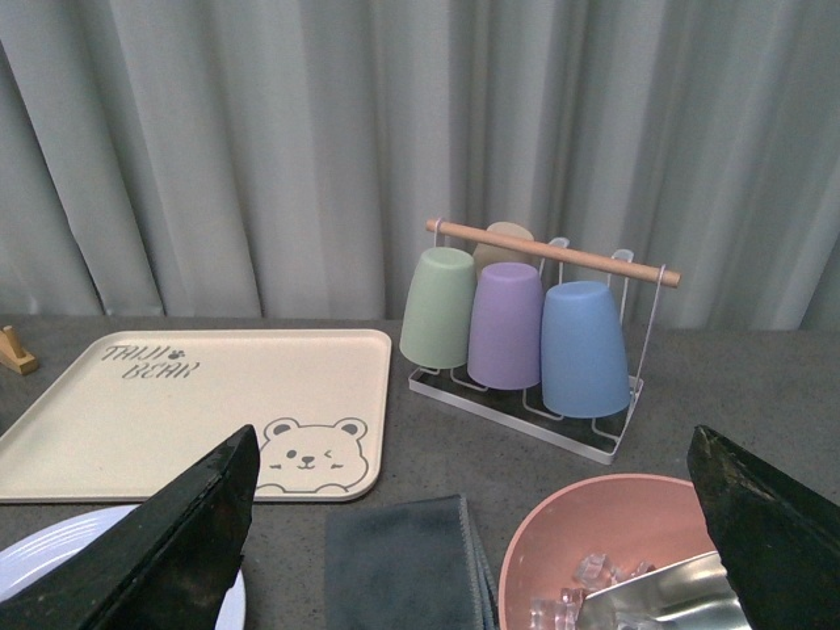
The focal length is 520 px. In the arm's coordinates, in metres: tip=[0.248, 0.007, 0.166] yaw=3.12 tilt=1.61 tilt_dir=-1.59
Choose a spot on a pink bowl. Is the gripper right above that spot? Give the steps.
Pink bowl: at (618, 553)
Where the gripper would land: below the picture
Gap right in the picture: about 0.121 m
Gap up in the picture: about 0.169 m
Picture right, in the arm's axes = (cos(yaw), sin(yaw)) = (cos(3.12), sin(3.12)) = (-1.000, 0.022)
Picture up, in the arm's axes = (-sin(yaw), cos(yaw)) = (-0.022, -1.000)
Move = gap right * picture right + gap up * picture up = 0.121 * (-1.000, 0.022) + 0.169 * (-0.022, -1.000) = (-0.125, -0.166) m
New position = tip + move = (0.248, 0.007) + (-0.125, -0.166) = (0.123, -0.159) m
Length of the move = sqrt((-0.125)^2 + (-0.166)^2) = 0.208 m
Lined up (within 0.02 m)? 0.208 >= 0.02, so no
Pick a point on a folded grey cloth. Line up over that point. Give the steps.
Folded grey cloth: at (400, 566)
Where the gripper would land: below the picture
Gap right in the picture: about -0.033 m
Gap up in the picture: about 0.182 m
Picture right, in the arm's axes = (cos(yaw), sin(yaw)) = (cos(3.12), sin(3.12)) = (-1.000, 0.022)
Picture up, in the arm's axes = (-sin(yaw), cos(yaw)) = (-0.022, -1.000)
Move = gap right * picture right + gap up * picture up = -0.033 * (-1.000, 0.022) + 0.182 * (-0.022, -1.000) = (0.029, -0.183) m
New position = tip + move = (0.248, 0.007) + (0.029, -0.183) = (0.277, -0.176) m
Length of the move = sqrt(0.029^2 + (-0.183)^2) = 0.185 m
Lined up before the move (within 0.02 m)? 0.185 >= 0.02, so no
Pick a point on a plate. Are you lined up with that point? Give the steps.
Plate: at (55, 549)
Where the gripper would land: below the picture
Gap right in the picture: about -0.294 m
Gap up in the picture: about 0.186 m
Picture right, in the arm's axes = (cos(yaw), sin(yaw)) = (cos(3.12), sin(3.12)) = (-1.000, 0.022)
Picture up, in the arm's axes = (-sin(yaw), cos(yaw)) = (-0.022, -1.000)
Move = gap right * picture right + gap up * picture up = -0.294 * (-1.000, 0.022) + 0.186 * (-0.022, -1.000) = (0.290, -0.192) m
New position = tip + move = (0.248, 0.007) + (0.290, -0.192) = (0.538, -0.185) m
Length of the move = sqrt(0.290^2 + (-0.192)^2) = 0.348 m
Lined up (within 0.02 m)? 0.348 >= 0.02, so no
